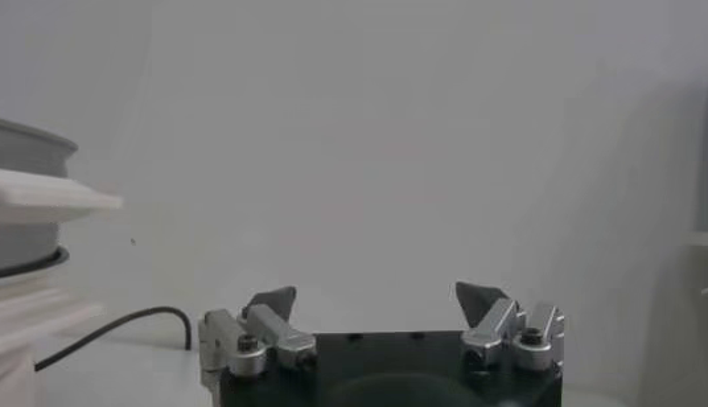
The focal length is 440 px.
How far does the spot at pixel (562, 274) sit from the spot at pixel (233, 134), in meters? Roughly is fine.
0.47 m
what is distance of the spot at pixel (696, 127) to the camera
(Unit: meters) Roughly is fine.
0.58 m
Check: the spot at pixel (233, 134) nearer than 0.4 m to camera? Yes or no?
no
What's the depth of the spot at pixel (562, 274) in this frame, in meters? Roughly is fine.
0.58 m
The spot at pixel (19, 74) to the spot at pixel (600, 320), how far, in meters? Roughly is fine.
0.84 m
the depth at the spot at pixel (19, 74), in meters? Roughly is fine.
0.58 m
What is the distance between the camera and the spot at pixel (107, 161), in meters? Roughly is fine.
0.57 m
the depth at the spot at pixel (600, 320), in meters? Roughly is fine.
0.57 m
